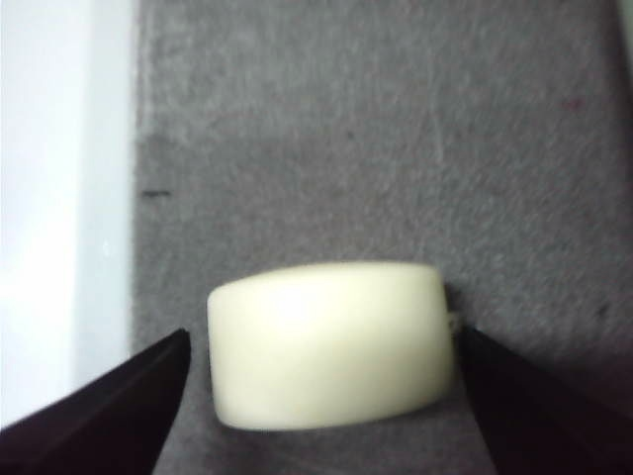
distance the smooth bun at (331,342) to pixel (110,215) (cm): 9
pixel (304,236) or the smooth bun at (331,342) farther away: pixel (304,236)
camera depth of pixel (554,448) (cm): 8
pixel (505,27) depth value (cm): 15
direct distance pixel (264,48)–pixel (505,27) (cm): 8
